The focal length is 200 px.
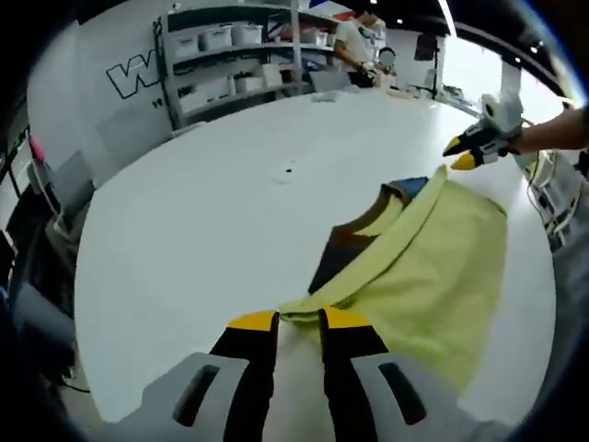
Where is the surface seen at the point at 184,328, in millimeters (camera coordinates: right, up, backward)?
(-117, -110, -154)

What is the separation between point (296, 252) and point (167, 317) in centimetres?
16.8

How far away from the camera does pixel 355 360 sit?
5.7cm

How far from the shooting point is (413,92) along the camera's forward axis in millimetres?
1288

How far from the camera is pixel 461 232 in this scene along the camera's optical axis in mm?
189

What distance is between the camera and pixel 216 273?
0.662ft

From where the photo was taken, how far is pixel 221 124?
0.640 metres

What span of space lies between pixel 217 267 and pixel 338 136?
404mm

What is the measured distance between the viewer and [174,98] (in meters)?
1.594

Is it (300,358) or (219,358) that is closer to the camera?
(219,358)

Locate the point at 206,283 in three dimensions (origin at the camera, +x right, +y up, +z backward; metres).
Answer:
(-0.101, -0.069, -0.193)

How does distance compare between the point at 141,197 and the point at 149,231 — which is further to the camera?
the point at 141,197

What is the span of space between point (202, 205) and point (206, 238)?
0.075m

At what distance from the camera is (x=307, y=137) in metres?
0.450

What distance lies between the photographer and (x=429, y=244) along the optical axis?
188mm

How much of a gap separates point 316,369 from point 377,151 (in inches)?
16.03

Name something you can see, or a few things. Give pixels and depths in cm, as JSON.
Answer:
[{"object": "yellow garment", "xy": [433, 267], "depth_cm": 16.5}, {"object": "white table", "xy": [202, 230], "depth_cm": 25.1}]

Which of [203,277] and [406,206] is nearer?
[203,277]
